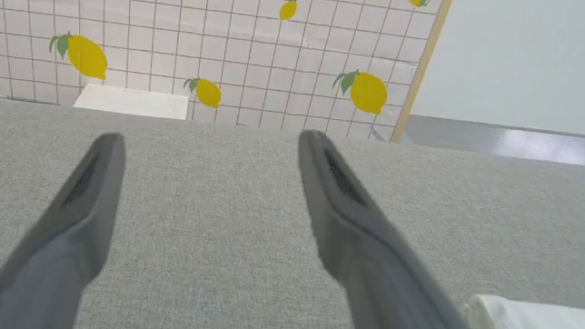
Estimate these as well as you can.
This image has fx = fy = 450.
1. How far back from the lens is the spot at pixel column 300, row 274?
The scene depth at the spot at pixel column 300, row 274 is 282 mm.
2. Checking: how far is the spot at pixel column 42, row 113 from my camera right now?
The spot at pixel column 42, row 113 lies at roughly 379 mm from the camera.
3. At what distance from the camera does the spot at pixel column 223, row 250 appear?
The scene depth at the spot at pixel column 223, row 250 is 283 mm.
4. Tell me if the spot at pixel column 308, row 118 is nearer to the camera than 600 mm. Write 1 for yes and 0 for no.
0
5. depth from camera for the spot at pixel column 164, row 280
The spot at pixel column 164, row 280 lies at roughly 252 mm from the camera.
